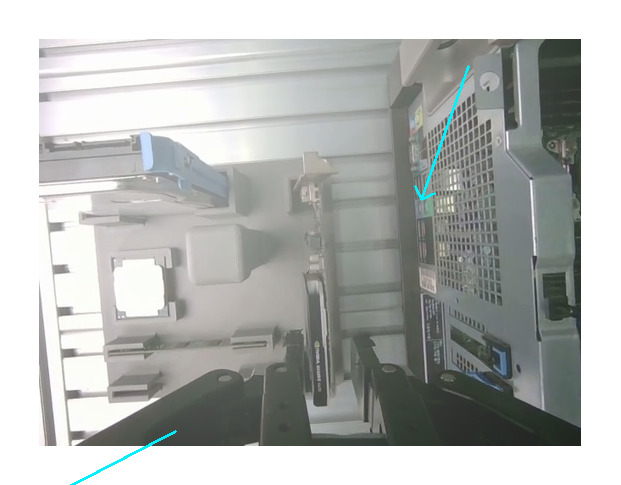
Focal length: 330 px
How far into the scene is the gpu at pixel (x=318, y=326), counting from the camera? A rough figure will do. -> Somewhere near 9 inches.
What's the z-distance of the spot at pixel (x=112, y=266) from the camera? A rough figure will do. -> Its depth is about 11 inches.
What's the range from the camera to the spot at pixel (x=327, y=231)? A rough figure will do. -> 12 inches.
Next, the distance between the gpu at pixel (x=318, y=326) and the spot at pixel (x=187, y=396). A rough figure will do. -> About 6 inches apart.
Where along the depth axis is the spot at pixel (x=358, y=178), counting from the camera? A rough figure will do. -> Somewhere near 12 inches.
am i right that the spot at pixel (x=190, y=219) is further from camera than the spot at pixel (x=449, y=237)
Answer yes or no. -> yes
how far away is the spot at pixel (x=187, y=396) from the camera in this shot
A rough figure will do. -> The camera is 3 inches from the spot at pixel (x=187, y=396).
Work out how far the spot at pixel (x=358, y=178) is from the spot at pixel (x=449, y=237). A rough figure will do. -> Around 4 inches.
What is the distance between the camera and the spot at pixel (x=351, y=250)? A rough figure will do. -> 12 inches, roughly.
